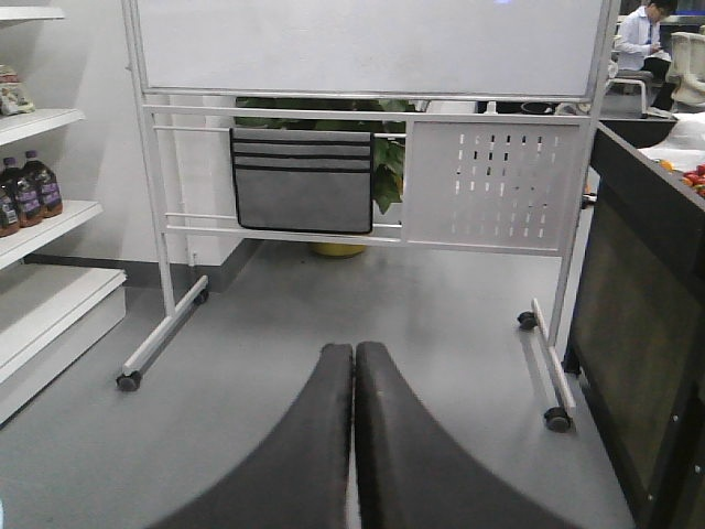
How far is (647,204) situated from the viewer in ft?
3.425

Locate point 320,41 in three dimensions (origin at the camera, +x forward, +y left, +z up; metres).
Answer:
(1.383, 0.076, 0.521)

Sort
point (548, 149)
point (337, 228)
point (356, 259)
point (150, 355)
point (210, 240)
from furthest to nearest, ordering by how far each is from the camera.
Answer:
1. point (356, 259)
2. point (210, 240)
3. point (150, 355)
4. point (337, 228)
5. point (548, 149)

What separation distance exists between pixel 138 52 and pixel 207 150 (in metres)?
0.486

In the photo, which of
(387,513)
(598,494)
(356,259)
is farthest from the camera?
(356,259)

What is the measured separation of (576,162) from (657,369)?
56.6 cm

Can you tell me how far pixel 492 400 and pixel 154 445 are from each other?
88.1cm

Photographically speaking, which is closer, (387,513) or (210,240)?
(387,513)

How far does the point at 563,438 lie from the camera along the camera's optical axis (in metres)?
1.342

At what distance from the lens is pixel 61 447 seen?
1.391 metres

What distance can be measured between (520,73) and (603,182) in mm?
357

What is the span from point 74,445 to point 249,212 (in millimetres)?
754

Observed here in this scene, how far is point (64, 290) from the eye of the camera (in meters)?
1.795

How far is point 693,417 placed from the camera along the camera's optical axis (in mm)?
933

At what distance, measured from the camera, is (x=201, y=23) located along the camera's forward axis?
55.41 inches

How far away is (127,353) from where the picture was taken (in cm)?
176.9

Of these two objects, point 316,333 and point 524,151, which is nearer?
point 524,151

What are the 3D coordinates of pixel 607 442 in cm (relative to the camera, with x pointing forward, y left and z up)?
(131.0, -61.2, -46.4)

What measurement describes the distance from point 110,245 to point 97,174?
0.282 metres

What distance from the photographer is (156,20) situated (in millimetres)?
1422

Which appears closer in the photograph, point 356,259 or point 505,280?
point 505,280

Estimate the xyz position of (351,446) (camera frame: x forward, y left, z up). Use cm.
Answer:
(10.8, 0.0, -3.9)

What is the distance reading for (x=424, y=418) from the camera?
3.31 inches
